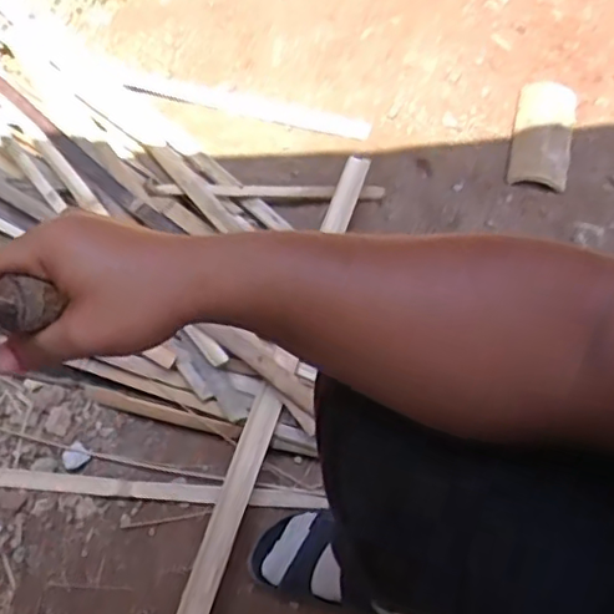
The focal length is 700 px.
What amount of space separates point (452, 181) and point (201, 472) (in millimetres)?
568

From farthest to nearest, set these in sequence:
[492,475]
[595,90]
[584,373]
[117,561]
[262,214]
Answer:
[595,90]
[262,214]
[117,561]
[492,475]
[584,373]

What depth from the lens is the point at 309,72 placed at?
3.890ft

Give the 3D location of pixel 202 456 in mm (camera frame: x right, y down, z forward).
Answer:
(-132, 190, 872)

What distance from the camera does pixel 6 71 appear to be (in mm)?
1183

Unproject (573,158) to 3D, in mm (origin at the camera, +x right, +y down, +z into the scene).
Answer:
(395, -215, 1067)

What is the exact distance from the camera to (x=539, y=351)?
368 mm

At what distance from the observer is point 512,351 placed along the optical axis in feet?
1.22

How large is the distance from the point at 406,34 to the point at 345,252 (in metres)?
0.97

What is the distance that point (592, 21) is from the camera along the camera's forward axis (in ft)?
4.06

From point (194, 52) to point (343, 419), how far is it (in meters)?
0.98

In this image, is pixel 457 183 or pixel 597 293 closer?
pixel 597 293

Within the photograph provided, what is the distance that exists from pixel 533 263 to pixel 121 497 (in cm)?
64.5

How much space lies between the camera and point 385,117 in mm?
1149

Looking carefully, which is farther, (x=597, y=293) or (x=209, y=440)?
(x=209, y=440)

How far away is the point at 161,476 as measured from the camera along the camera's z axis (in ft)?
2.84

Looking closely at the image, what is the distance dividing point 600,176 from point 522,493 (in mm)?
788

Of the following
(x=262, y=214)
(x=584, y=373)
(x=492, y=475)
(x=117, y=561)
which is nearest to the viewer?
(x=584, y=373)

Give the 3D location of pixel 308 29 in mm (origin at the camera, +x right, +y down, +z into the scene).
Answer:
(3, -461, 1244)

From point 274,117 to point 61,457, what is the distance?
2.017 ft

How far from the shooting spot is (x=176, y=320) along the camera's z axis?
1.260 feet

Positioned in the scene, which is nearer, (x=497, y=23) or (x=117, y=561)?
(x=117, y=561)

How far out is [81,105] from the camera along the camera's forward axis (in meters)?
1.14
